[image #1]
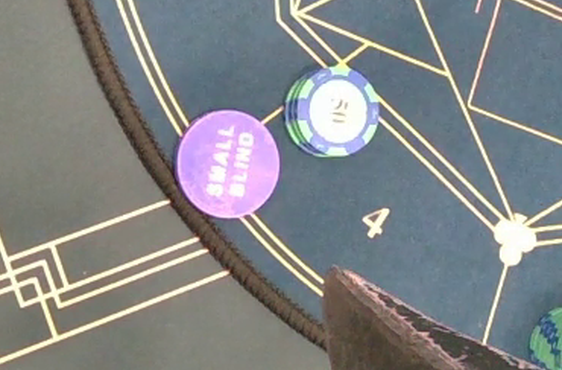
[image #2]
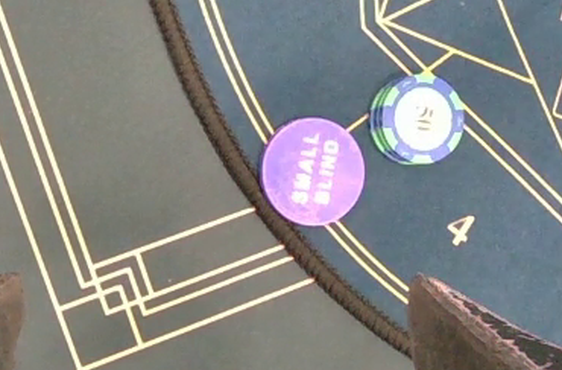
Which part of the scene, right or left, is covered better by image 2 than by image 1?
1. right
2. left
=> 2
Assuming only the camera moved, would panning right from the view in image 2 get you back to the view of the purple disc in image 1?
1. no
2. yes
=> 2
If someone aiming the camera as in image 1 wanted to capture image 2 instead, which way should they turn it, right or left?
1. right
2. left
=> 2
